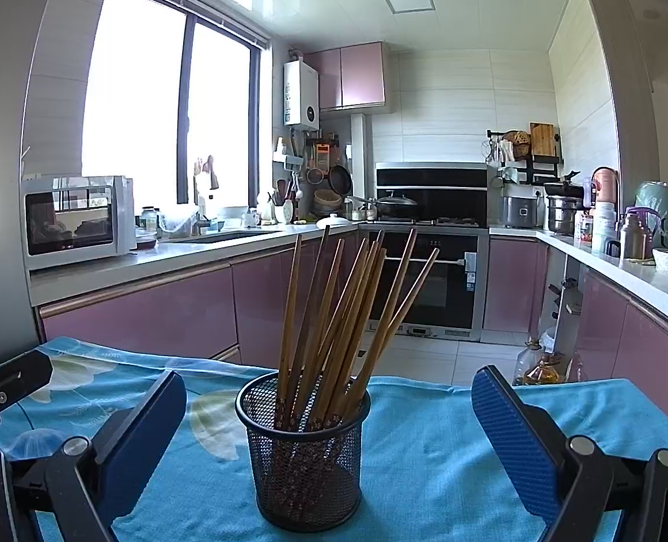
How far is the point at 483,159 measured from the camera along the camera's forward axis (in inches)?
101.65

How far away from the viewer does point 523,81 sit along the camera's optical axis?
230.2 centimetres

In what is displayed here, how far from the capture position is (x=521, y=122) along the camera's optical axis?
239.6 centimetres

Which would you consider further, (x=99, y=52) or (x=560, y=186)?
(x=560, y=186)

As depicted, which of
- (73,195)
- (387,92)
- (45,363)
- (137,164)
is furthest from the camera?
(387,92)

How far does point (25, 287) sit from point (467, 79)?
3.086 meters

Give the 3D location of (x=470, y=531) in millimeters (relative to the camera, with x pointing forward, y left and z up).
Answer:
(190, -100, -188)

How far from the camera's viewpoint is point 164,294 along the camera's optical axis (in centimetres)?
94.4

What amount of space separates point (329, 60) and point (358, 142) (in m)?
0.777

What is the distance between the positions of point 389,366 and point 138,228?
1568 millimetres

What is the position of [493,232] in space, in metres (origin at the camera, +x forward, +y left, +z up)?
(2.134, -1.038, 0.255)

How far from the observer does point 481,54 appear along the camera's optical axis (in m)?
2.379

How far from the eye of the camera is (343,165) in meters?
2.992

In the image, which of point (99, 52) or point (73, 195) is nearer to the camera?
point (73, 195)

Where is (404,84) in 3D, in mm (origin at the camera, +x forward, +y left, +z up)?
(2690, -610, 1595)

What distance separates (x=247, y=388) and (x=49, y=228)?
892 millimetres

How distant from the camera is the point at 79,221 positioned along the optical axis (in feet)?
2.659

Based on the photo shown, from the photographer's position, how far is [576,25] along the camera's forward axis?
4.407 ft

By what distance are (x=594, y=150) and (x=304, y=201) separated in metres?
2.147

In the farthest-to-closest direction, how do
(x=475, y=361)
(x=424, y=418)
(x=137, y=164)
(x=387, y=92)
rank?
(x=387, y=92)
(x=475, y=361)
(x=137, y=164)
(x=424, y=418)

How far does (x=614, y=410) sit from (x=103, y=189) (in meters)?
1.215

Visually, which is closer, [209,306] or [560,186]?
[209,306]

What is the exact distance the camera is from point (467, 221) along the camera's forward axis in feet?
8.145
